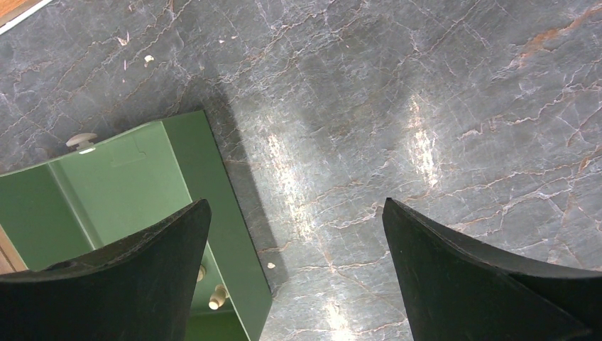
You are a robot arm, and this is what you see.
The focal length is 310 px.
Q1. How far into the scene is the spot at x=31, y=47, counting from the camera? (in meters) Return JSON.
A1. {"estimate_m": 0.261}

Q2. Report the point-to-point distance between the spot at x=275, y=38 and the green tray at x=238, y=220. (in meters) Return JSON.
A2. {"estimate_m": 0.146}

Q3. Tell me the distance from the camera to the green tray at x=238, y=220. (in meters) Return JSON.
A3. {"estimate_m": 0.258}

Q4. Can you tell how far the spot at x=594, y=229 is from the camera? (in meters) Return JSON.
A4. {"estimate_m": 0.216}

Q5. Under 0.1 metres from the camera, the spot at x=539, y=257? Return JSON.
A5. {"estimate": false}

